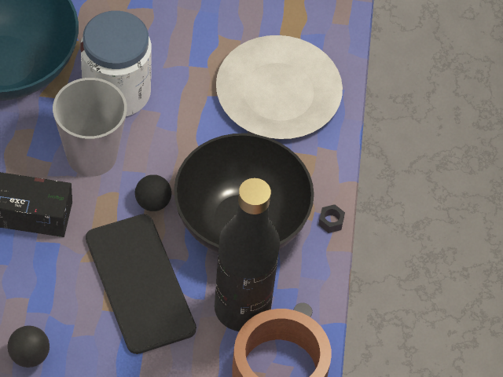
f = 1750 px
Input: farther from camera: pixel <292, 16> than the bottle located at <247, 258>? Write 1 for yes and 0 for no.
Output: 1
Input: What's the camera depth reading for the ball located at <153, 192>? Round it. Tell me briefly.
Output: The ball located at <153, 192> sits 1.9 meters from the camera.
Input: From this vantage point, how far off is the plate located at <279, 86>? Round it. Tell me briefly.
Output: The plate located at <279, 86> sits 2.0 meters from the camera.
